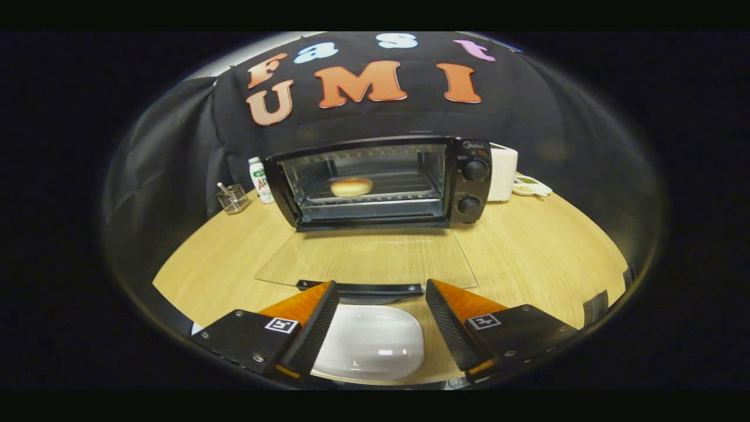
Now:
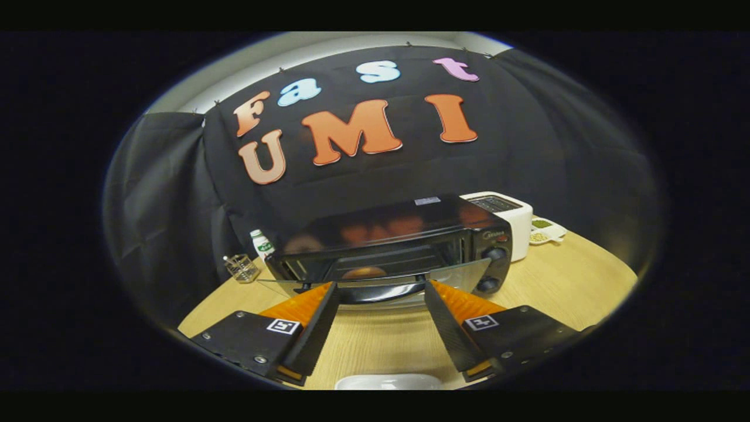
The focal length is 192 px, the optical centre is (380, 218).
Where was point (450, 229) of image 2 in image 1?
[435, 144]
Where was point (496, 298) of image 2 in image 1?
[477, 230]
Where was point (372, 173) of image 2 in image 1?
[374, 116]
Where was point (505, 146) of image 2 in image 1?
[507, 114]
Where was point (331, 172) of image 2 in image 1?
[334, 114]
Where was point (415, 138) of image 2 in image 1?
[420, 93]
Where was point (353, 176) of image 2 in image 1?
[355, 118]
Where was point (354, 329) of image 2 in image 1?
[337, 241]
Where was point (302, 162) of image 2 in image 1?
[308, 105]
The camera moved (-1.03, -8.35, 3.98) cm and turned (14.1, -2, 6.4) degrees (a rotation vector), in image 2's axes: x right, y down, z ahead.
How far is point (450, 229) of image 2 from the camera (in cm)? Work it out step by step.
Same point in image 1: (435, 144)
Lens distortion: too large to triangulate
Depth by eye ≈ 23.0 cm
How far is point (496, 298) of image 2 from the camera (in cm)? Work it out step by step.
Same point in image 1: (477, 230)
Lens distortion: too large to triangulate
Depth by eye ≈ 27.0 cm
